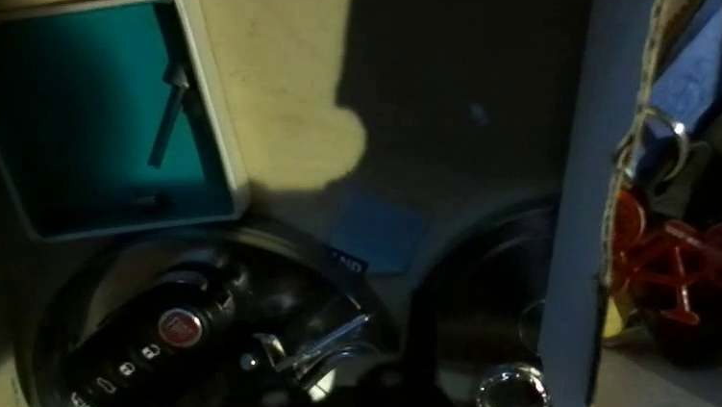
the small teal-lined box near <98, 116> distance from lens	23.9 cm
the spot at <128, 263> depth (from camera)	25.9 cm
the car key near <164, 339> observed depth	25.2 cm
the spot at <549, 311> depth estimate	21.9 cm
